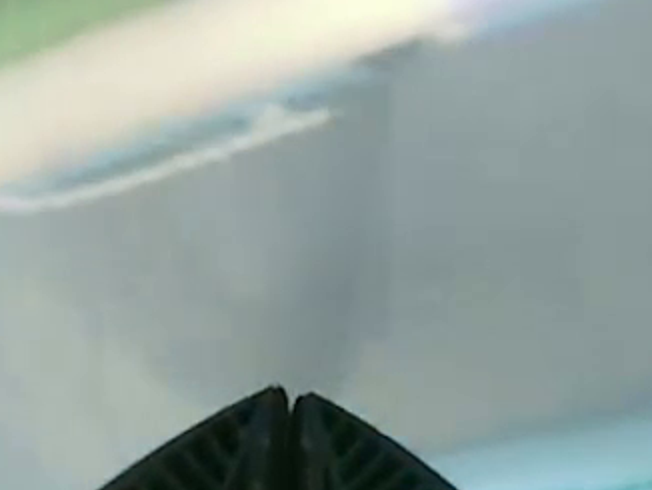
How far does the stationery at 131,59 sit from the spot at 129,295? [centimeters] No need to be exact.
approximately 3 centimeters

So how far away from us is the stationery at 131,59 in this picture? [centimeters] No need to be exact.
approximately 12 centimeters

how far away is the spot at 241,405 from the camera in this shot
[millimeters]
approximately 119 millimeters

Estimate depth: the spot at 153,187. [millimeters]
approximately 125 millimeters

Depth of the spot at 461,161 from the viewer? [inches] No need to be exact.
approximately 5 inches

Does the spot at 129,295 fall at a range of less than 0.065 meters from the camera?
no

